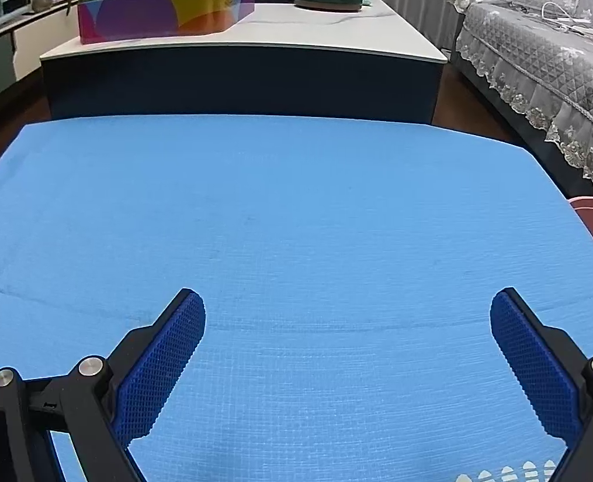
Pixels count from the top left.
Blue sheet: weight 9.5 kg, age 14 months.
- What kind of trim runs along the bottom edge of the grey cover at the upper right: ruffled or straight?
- Ruffled
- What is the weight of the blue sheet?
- 9.5 kg
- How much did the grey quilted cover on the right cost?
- Can't tell from the photo
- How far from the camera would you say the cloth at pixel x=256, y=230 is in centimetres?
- 29.7 centimeters
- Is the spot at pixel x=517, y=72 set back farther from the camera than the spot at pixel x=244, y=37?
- yes
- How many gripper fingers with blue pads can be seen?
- There are two gripper fingers with blue pads.
